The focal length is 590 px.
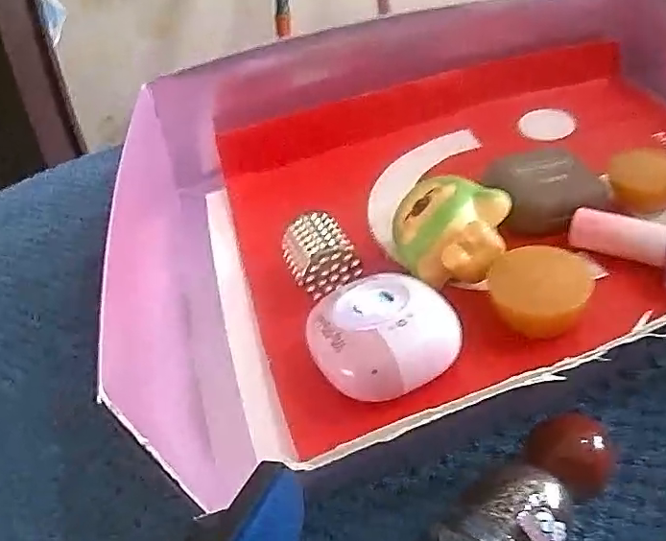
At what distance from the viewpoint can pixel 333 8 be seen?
47.48 inches

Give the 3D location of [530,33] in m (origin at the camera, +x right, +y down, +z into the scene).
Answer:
(0.103, -0.136, 0.300)

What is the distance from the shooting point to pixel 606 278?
0.671 feet

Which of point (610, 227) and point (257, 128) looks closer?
point (610, 227)

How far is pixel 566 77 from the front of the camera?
31.8 cm

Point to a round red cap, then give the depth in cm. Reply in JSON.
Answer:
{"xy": [571, 456], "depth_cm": 13.5}

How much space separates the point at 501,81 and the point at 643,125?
0.084 m

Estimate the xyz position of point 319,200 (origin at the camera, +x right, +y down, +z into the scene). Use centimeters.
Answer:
(-0.7, -3.3, 27.9)

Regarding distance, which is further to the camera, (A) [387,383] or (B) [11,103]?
(B) [11,103]

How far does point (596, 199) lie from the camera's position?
0.225m

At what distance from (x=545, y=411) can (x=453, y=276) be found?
0.061m

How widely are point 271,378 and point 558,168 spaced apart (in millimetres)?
148

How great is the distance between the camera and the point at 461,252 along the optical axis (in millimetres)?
193

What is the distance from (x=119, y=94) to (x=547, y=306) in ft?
4.083

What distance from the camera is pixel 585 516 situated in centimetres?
13.7

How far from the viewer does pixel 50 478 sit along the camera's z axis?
0.181 metres

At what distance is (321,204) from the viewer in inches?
10.87

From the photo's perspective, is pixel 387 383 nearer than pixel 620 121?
Yes
